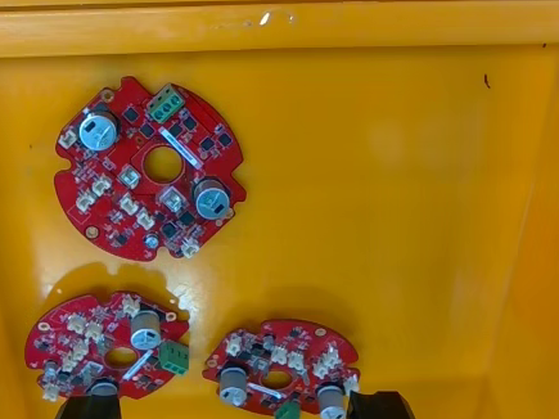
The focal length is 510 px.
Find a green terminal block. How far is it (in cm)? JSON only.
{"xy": [167, 102], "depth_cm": 23.7}
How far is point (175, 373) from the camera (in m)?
0.303
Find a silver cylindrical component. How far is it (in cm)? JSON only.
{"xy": [231, 384], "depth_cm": 30.0}
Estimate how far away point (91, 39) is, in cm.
17.2
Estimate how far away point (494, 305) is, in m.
0.306
